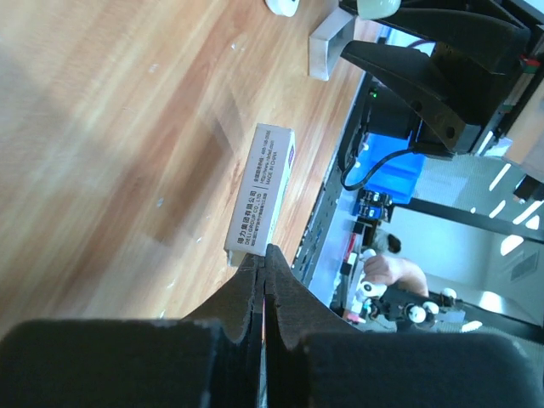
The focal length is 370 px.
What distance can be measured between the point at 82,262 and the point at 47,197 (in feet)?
0.078

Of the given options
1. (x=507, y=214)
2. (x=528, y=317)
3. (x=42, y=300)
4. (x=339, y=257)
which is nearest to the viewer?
(x=42, y=300)

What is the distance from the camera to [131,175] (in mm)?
111

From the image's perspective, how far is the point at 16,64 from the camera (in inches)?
2.77

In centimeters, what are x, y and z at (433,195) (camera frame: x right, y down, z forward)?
(185.9, -9.3, 424.3)

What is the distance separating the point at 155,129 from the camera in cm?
11.5

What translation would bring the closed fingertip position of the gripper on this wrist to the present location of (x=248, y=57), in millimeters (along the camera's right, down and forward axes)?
(-7, -83, 12)

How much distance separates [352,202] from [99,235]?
64.0 cm

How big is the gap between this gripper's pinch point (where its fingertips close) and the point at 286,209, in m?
0.142

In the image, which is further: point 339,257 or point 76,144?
point 339,257

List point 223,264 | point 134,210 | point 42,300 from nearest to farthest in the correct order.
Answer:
point 42,300 → point 134,210 → point 223,264

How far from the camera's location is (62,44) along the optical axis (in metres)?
0.078

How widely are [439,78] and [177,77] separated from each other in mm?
203

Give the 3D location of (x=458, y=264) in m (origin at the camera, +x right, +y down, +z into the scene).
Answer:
(2.017, 0.659, 3.980)

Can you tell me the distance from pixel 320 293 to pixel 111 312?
0.536 m

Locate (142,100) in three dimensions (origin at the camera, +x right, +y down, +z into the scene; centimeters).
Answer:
(-3.8, -3.0, 10.6)

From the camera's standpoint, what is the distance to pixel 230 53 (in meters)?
0.146

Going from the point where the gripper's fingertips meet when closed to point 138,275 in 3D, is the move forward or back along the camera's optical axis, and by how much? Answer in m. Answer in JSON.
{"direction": "back", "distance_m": 0.022}

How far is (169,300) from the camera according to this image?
0.154 metres

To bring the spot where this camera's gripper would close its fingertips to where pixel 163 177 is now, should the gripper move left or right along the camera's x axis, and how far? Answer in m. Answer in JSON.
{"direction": "left", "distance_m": 0.034}

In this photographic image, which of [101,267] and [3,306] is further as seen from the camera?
[101,267]

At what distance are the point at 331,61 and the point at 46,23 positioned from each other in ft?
0.673

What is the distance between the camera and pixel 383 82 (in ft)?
0.859

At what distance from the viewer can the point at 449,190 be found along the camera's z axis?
13.778ft

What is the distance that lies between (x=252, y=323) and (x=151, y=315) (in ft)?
0.275

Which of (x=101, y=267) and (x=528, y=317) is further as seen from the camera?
(x=528, y=317)

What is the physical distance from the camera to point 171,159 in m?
0.128
